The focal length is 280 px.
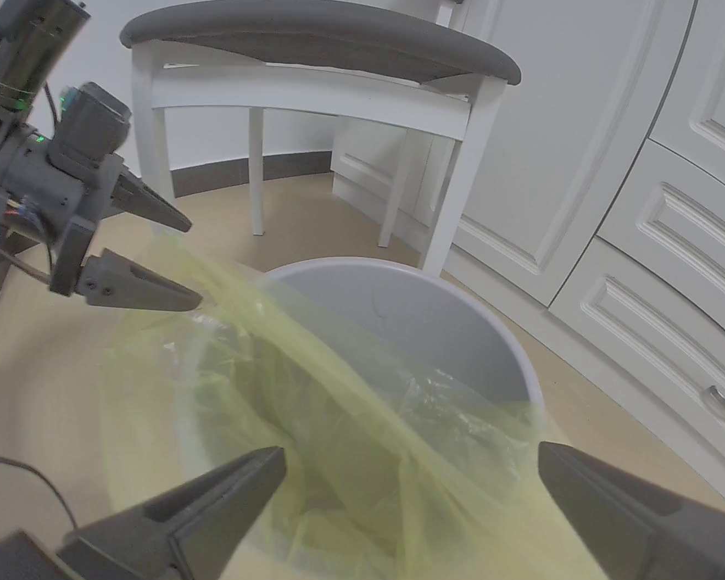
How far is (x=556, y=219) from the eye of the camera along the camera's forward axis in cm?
43.7

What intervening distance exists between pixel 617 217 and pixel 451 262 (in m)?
0.386

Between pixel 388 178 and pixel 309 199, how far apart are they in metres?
0.314

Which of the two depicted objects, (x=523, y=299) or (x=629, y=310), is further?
(x=523, y=299)

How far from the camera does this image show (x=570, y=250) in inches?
16.95

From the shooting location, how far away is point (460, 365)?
24.2cm

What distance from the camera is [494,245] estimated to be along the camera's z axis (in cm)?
56.0

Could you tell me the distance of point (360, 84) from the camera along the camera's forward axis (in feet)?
0.741

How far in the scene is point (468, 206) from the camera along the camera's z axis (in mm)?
580

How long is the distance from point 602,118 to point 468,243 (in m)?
0.368

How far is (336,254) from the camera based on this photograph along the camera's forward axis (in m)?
0.695

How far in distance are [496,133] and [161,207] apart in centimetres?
54.8

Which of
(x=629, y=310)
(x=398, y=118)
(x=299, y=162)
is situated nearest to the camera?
(x=398, y=118)

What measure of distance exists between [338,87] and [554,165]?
0.399 m

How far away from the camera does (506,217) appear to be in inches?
20.41

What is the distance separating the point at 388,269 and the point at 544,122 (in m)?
0.423

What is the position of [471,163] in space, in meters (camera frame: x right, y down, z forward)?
(0.108, -0.132, 0.266)

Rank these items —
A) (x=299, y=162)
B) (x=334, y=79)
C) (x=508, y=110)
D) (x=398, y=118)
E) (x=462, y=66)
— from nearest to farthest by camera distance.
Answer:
(x=462, y=66) < (x=334, y=79) < (x=398, y=118) < (x=508, y=110) < (x=299, y=162)

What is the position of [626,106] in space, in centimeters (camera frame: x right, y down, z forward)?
(38.8, -29.4, 27.7)

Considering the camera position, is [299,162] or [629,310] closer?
[629,310]

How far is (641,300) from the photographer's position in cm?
34.4

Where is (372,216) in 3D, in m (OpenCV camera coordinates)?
(0.027, -0.223, 0.860)

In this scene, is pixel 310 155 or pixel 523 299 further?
pixel 310 155
